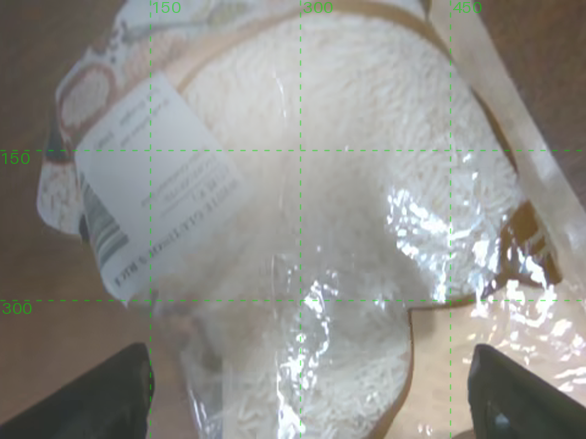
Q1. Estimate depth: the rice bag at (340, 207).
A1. Roughly 0.097 metres from the viewpoint.

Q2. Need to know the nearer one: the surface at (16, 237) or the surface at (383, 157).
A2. The surface at (383, 157), by the look of it.

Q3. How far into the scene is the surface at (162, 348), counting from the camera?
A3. Around 0.142 metres.

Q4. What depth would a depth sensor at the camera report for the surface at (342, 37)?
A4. 0.092 metres.

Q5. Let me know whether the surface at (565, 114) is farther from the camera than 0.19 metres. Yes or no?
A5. No

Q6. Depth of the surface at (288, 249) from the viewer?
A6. About 0.097 metres.

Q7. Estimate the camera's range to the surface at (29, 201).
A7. Depth: 0.138 metres.

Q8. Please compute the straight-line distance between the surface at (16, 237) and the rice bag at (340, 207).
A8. Roughly 0.117 metres in a straight line.

